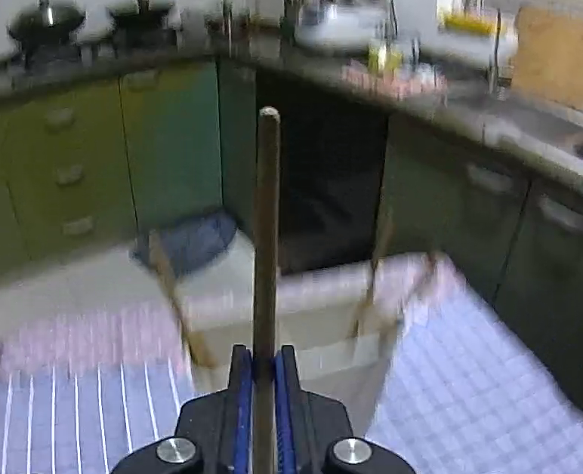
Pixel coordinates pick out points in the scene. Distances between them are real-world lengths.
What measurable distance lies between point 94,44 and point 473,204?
158.6cm

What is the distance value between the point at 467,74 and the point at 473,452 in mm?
1312

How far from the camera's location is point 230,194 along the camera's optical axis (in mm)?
2000

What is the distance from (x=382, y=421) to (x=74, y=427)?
0.302m

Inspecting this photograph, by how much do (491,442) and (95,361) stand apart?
42.5cm

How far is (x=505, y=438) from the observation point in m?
0.399

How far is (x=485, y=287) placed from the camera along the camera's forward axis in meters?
1.006

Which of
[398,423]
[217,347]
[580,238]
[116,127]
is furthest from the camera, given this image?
[116,127]

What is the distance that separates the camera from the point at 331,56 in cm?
151.2

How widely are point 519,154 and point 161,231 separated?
1.522m

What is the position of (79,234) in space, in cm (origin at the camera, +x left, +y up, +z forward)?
(84.3, 1.4, 172.3)

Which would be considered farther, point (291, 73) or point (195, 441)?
point (291, 73)

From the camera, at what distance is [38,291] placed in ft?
5.372

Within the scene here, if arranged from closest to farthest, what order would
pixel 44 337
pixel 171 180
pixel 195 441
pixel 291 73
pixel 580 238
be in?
pixel 195 441 < pixel 44 337 < pixel 580 238 < pixel 291 73 < pixel 171 180

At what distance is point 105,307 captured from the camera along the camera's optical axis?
1.596 metres

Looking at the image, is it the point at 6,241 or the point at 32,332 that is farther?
the point at 6,241

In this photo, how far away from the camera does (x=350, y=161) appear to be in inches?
50.50

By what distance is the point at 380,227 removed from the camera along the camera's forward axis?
4.167 ft

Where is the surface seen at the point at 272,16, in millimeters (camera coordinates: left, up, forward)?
(80, 1062, 2061)

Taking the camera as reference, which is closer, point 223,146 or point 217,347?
point 217,347

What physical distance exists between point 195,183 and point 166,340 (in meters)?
1.505

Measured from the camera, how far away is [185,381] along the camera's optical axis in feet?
1.494

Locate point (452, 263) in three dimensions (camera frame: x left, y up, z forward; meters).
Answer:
(-0.391, -0.063, 1.079)
